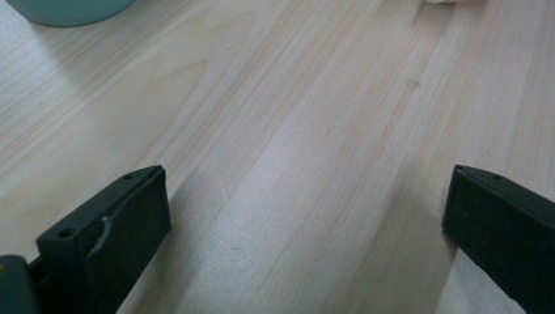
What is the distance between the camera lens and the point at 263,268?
0.092 m

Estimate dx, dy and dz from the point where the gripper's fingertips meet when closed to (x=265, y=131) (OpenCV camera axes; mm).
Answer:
(-15, -18, 1)

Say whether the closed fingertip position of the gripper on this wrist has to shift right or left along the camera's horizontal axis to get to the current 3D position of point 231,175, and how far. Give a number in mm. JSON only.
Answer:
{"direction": "left", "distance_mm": 27}

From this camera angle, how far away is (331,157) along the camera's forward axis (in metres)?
0.110

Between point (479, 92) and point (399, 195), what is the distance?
0.215 ft

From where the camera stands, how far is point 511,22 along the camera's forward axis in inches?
5.74

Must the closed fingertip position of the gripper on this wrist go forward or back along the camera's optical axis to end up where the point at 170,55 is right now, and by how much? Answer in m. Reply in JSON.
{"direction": "forward", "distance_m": 0.020}

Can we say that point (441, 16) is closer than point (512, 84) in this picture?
No

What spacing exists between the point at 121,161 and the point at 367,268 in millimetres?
97

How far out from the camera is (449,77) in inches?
5.05

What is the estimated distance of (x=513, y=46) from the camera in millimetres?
138

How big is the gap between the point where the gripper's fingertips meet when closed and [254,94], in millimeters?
41

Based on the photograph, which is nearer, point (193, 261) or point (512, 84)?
point (193, 261)

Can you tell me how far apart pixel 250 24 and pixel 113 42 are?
68 mm

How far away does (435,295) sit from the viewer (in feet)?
0.290

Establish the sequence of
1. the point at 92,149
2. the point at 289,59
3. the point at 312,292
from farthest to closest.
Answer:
the point at 289,59 > the point at 92,149 > the point at 312,292

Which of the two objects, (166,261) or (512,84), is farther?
(512,84)

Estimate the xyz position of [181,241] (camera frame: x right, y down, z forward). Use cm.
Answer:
(-3.2, 2.8, 9.5)

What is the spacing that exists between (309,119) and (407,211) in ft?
0.167

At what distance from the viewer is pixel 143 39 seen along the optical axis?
0.453 ft

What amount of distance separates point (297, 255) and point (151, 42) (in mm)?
120

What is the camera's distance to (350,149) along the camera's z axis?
0.365ft

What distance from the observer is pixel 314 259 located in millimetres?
93

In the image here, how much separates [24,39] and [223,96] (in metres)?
0.105

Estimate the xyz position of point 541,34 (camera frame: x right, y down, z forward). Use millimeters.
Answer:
(132, -61, 141)

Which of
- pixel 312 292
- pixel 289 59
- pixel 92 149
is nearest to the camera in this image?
pixel 312 292

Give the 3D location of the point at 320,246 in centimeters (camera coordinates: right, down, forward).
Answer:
(1.4, 3.0, 9.5)
